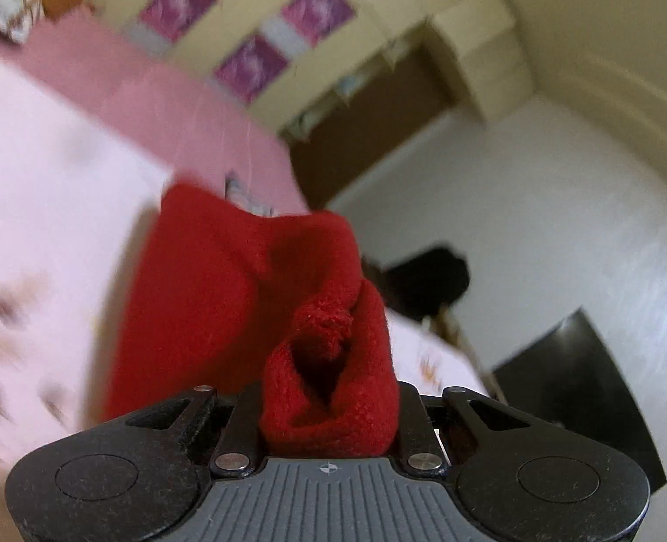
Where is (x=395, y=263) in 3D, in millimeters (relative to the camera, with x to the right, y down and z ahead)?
(530, -70, 2794)

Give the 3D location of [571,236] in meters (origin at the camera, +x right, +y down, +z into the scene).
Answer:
(1.694, -0.270, 1.897)

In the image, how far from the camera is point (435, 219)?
8.899ft

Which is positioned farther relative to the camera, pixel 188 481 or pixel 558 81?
pixel 558 81

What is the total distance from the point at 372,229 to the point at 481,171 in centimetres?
116.3

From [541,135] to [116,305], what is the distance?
316.4 cm

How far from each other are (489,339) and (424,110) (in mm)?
2264

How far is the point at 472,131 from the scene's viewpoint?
2802 millimetres

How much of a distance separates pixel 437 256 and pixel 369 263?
1.792ft

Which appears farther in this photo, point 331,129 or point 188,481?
point 331,129

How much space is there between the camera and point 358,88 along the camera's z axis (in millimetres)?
2634

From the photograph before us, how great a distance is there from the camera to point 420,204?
2.867 m

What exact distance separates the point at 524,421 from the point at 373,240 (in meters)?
3.012

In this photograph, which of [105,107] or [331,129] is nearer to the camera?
[105,107]

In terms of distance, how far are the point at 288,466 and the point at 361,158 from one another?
3367 millimetres

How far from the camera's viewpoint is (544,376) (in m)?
1.514

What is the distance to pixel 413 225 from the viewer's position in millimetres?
2825

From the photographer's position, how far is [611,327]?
1500mm

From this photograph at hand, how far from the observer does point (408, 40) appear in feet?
7.724

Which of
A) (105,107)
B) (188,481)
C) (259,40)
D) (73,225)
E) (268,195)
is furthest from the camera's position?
(259,40)

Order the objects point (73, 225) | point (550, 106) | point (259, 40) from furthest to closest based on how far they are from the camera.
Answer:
point (550, 106), point (259, 40), point (73, 225)

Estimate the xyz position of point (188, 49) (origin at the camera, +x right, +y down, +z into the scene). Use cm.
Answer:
(-96.4, -150.8, 168.8)

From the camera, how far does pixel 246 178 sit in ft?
3.682
